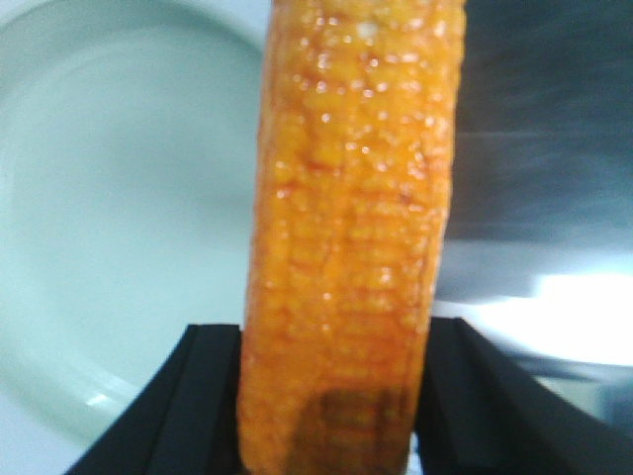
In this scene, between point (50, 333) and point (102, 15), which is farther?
point (50, 333)

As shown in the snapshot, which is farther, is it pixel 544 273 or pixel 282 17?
pixel 544 273

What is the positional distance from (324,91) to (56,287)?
199 mm

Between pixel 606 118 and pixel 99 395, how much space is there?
232mm

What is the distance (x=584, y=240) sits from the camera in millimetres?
172

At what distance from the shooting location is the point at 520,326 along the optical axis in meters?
0.179

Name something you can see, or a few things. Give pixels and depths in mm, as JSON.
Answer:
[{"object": "scale platform", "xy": [554, 118], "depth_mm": 167}, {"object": "plate", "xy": [119, 177], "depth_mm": 214}, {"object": "corn", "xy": [351, 247], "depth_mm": 81}]

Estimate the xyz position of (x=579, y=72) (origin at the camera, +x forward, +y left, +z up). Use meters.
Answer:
(0.163, -0.088, 0.051)

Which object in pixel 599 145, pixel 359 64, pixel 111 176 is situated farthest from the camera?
pixel 111 176

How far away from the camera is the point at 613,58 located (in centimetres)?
16.0

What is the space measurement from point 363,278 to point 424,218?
0.015 meters

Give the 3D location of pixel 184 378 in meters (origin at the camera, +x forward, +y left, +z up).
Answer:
(0.087, 0.023, -0.027)

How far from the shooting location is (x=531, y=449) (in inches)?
2.85

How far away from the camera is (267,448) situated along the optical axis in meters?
0.087

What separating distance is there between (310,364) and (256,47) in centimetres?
13.9

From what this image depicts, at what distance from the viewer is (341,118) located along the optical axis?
78 mm

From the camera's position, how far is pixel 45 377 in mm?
221

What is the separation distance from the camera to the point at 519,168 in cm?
17.2
